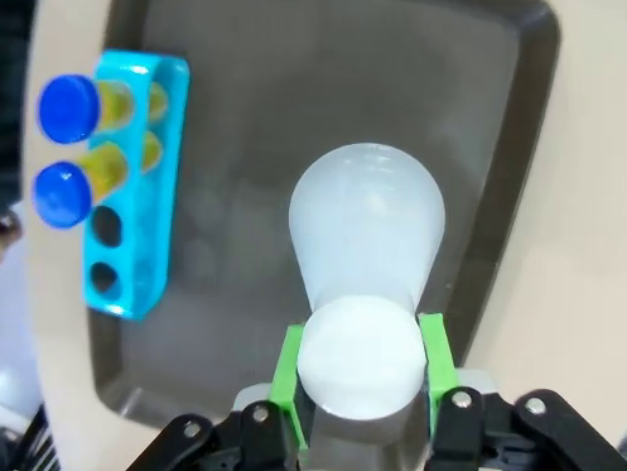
the bright blue plastic rack located at (126, 183) distance from lens	0.259 m
true distance the flask located at (366, 230) to the bright blue plastic rack located at (126, 183)	0.158 m
the point at (594, 277) distance from lens	0.309 m
the flask located at (366, 230) range from camera	0.179 m
the tray located at (473, 78) observed depth	0.271 m
deeper object, the point at (263, 375) vs the point at (423, 149)	The point at (263, 375)
camera proximity the point at (44, 376) vs the point at (275, 75)	The point at (275, 75)
